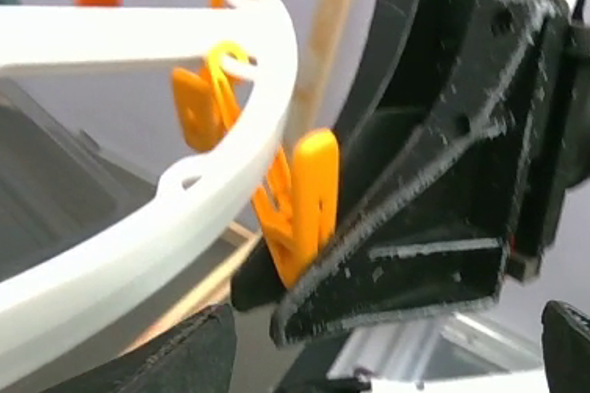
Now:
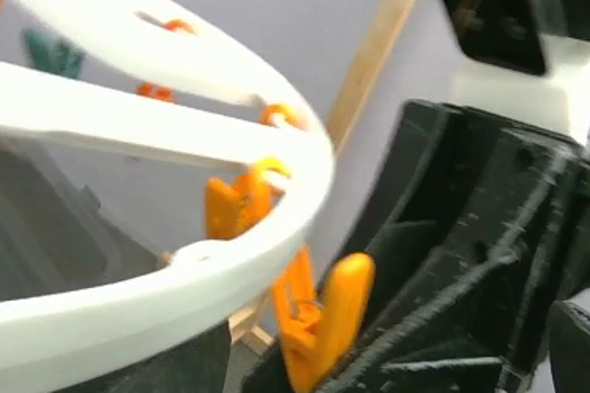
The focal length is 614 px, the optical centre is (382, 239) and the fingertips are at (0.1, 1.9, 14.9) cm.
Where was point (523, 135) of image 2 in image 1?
out of view
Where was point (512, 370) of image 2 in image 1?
[514, 253]
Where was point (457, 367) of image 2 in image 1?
[451, 252]
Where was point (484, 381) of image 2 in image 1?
[486, 268]
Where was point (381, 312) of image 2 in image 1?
[362, 197]
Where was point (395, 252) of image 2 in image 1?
[380, 140]
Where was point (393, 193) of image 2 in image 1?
[374, 79]
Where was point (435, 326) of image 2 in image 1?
[425, 210]
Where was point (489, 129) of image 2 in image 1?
out of view
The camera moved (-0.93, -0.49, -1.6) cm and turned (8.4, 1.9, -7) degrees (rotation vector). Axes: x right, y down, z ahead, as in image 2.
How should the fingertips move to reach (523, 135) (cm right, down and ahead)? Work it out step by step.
Same point in image 1: out of view, so can't triangulate
Depth ~ 19.8 cm
Right of the camera = (x - centre x) * depth / focal length = (523 - 382) * 19.8 / 614 = 4.5 cm
Down from the camera = (y - centre y) * depth / focal length = (135 - 239) * 19.8 / 614 = -3.4 cm
Offset = (right, down, depth) - fingertips = (4.5, -3.4, 19.8) - (0.1, 1.9, 14.9) = (4.4, -5.3, 4.9) cm
Would the fingertips close on that exact spot? no
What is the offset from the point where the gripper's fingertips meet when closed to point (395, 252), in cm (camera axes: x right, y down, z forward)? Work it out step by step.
Same point in image 1: (380, 140)
Lens distortion: small
With the camera's turn undone = (380, 140) rotated by (-8.4, -1.9, 7) degrees = (366, 230)
Disparity in x = 366 - 395 = -29 px
Pixels from centre = 366 - 382 = -16 px
Depth = (focal length * move right - pixels from centre * move ahead) / disparity = (614 * (-0.93) - (-16) * (-1.6)) / (-29) = (-571.02 - 25.6) / (-29) = -596.62 / (-29) = 20.6 cm
Right of the camera = (x - centre x) * depth / focal length = (395 - 382) * 20.6 / 614 = 0.4 cm
Down from the camera = (y - centre y) * depth / focal length = (252 - 239) * 20.6 / 614 = 0.4 cm
Offset = (right, down, depth) - fingertips = (0.4, 0.4, 20.6) - (0.1, 1.9, 14.9) = (0.3, -1.5, 5.7) cm
Would the fingertips close on that exact spot? no
